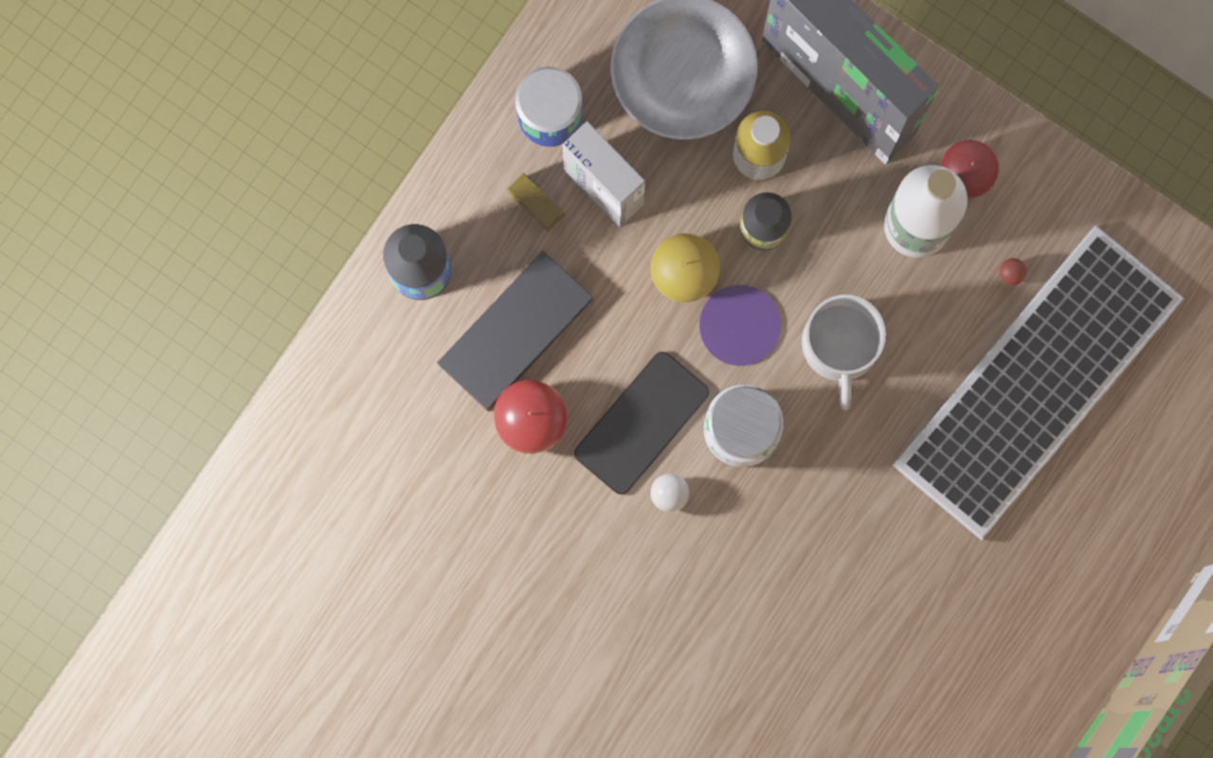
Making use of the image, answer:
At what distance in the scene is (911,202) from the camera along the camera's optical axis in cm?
385.0

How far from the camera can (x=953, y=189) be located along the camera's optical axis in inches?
148.14

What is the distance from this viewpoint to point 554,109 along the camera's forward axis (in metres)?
3.966

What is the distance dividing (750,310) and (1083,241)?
386 mm

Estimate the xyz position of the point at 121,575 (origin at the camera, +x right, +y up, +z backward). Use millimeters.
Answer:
(-631, -256, -4644)

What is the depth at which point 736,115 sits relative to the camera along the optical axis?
158.75 inches

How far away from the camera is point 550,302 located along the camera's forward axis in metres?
4.029

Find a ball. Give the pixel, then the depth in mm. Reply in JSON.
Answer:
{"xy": [1013, 271], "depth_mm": 4026}

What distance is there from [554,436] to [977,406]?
47.9cm

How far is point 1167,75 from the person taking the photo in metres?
4.709

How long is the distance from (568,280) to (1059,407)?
0.573m

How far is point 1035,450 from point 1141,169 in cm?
79.6

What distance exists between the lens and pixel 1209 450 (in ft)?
13.243

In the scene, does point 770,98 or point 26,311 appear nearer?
point 770,98

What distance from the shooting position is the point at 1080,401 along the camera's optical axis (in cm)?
402.5

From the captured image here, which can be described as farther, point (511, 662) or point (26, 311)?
point (26, 311)

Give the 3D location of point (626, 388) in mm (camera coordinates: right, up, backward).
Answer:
(23, -11, -4037)
